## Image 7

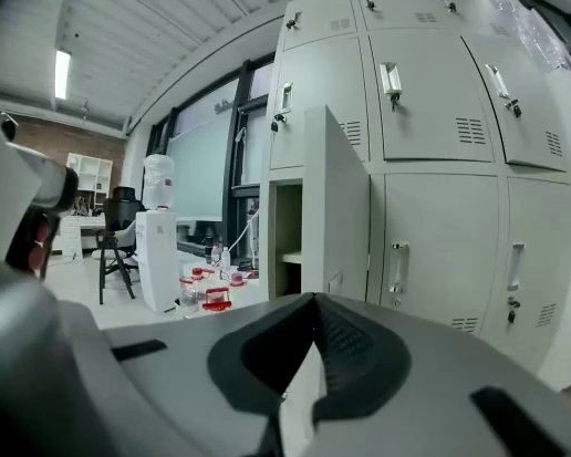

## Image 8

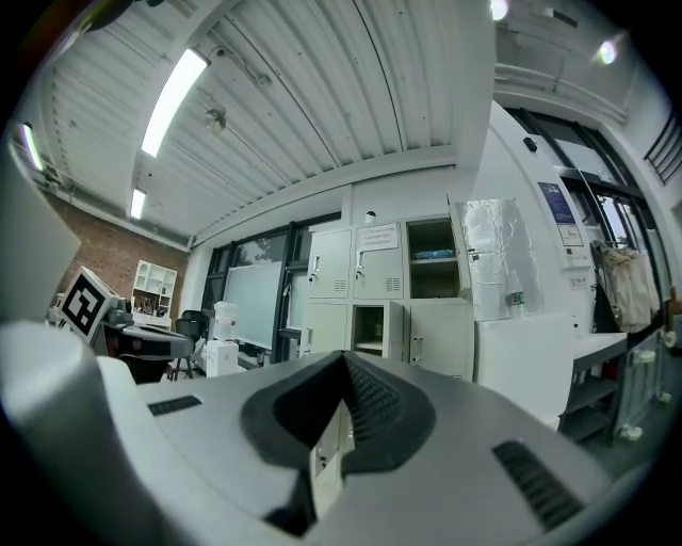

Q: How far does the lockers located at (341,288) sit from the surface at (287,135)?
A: 160 cm
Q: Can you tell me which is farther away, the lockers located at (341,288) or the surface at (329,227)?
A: the surface at (329,227)
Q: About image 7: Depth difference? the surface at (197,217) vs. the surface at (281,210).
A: 143 cm
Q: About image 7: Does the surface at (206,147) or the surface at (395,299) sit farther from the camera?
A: the surface at (206,147)
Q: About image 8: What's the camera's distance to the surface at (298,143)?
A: 136 cm
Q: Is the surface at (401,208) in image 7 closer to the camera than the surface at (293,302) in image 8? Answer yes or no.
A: yes
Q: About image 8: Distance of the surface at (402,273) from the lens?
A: 78 cm
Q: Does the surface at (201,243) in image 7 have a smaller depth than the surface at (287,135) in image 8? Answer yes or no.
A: no
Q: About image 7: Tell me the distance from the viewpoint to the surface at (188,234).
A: 210 cm
